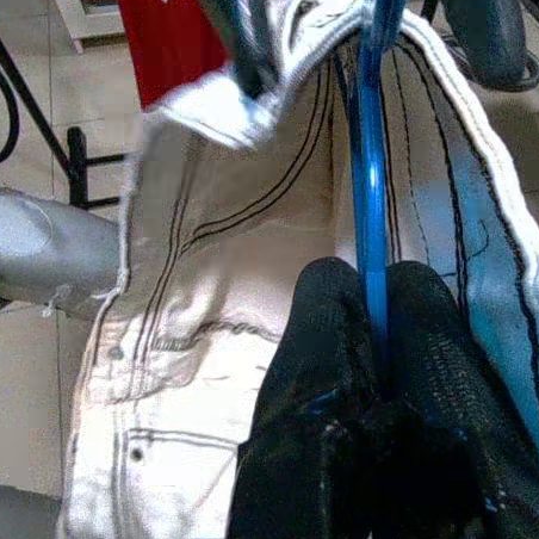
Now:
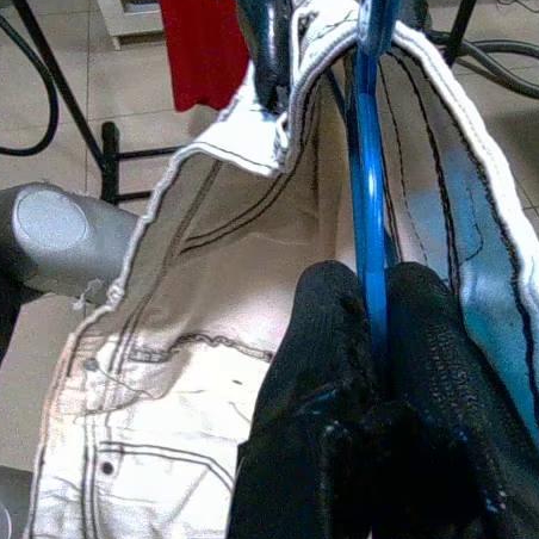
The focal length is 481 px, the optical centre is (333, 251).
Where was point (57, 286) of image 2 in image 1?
[23, 294]
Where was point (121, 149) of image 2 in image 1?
[88, 155]
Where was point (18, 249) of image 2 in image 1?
out of view
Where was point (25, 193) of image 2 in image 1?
out of view
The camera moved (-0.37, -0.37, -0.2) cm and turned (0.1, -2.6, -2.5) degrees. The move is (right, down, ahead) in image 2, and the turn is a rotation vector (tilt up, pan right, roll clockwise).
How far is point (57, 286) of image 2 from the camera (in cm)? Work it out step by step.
In image 1: (23, 294)
Lens distortion: small
Without the rotation = (23, 294) rotated by (-0.1, 2.6, 2.5) degrees = (51, 281)
Parallax in x = 51 - 57 = -6 px, too small to triangulate
Estimated depth ≈ 37.5 cm
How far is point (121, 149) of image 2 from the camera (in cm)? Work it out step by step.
In image 1: (88, 155)
Lens distortion: small
Without the rotation = (88, 155) rotated by (-0.1, 2.6, 2.5) degrees = (119, 148)
Parallax in x = 119 - 121 = -2 px, too small to triangulate
Estimated depth ≈ 124.2 cm
